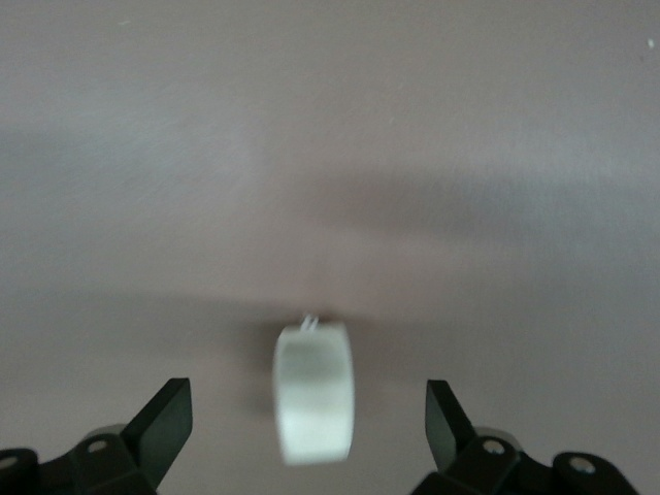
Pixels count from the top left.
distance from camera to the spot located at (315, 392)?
Depth: 18.6 cm.

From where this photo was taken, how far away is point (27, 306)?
I'd say 20.7 cm.

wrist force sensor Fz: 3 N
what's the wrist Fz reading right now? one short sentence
The wrist force sensor reads 3 N on Fz.

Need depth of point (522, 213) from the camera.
Around 20.9 cm.

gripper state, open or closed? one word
Open

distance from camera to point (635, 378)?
Roughly 22.8 cm.

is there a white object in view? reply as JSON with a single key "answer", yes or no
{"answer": "yes"}

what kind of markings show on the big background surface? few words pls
soft, blurry light and dark bands

